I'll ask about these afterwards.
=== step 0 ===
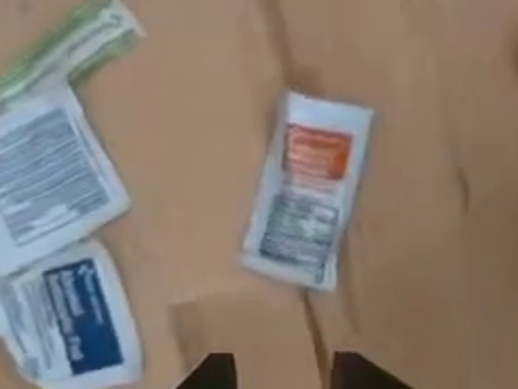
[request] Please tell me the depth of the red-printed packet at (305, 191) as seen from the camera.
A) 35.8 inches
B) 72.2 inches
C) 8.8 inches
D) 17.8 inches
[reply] C
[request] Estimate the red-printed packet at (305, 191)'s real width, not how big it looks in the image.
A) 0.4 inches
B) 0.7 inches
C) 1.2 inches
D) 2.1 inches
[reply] C
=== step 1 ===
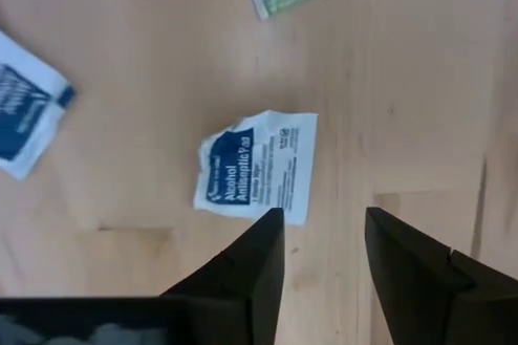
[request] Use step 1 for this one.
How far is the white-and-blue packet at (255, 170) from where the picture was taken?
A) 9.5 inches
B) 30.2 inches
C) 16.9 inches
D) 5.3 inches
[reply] D
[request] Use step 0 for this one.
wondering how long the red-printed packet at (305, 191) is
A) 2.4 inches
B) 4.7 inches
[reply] A
